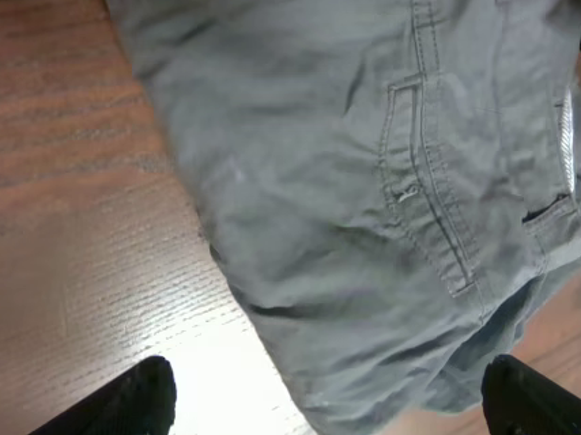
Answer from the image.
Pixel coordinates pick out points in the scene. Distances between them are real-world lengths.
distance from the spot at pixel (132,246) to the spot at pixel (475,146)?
Approximately 8.4 inches.

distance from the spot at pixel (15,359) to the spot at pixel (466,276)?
Approximately 9.9 inches.

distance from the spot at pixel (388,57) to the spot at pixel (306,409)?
Approximately 8.2 inches.

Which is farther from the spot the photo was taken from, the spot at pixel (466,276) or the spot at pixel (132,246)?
That's the spot at pixel (466,276).

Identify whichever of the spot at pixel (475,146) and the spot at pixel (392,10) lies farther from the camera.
I think the spot at pixel (475,146).

